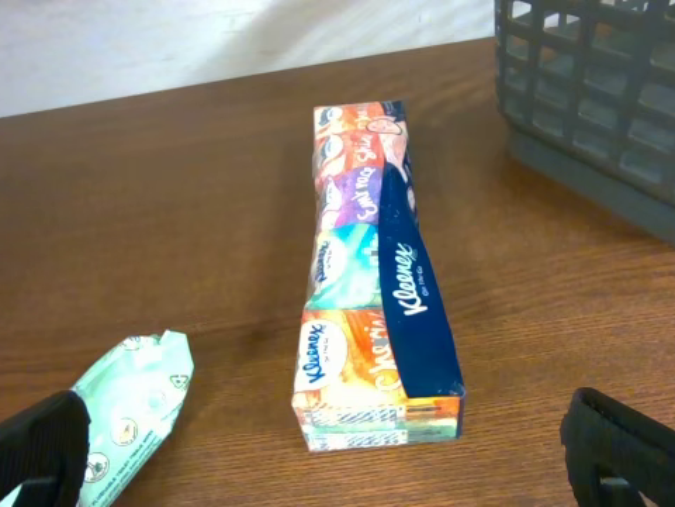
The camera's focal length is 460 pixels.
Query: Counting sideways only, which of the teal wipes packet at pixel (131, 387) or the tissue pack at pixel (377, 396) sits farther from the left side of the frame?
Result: the tissue pack
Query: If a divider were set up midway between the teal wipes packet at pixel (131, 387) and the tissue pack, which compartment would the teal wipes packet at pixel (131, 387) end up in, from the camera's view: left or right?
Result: left
